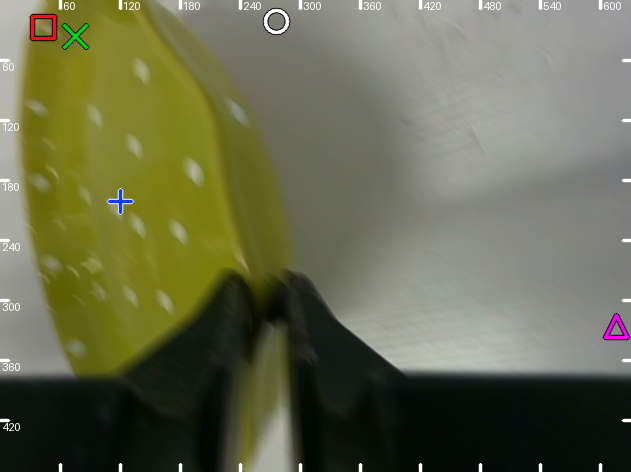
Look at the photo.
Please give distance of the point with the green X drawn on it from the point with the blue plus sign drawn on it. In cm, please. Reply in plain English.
The distance is about 7.0 cm.
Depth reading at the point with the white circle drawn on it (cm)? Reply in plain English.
Maybe 24.1 cm.
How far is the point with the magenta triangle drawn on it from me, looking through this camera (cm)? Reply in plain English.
Roughly 22.0 cm.
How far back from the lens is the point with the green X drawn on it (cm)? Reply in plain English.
Its depth is about 21.5 cm.
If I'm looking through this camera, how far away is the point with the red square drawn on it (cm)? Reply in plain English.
21.2 cm from the camera.
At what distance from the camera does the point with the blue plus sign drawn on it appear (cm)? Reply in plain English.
Looks like 21.9 cm.
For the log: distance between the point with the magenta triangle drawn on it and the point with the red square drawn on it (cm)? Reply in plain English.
The distance is about 24.9 cm.
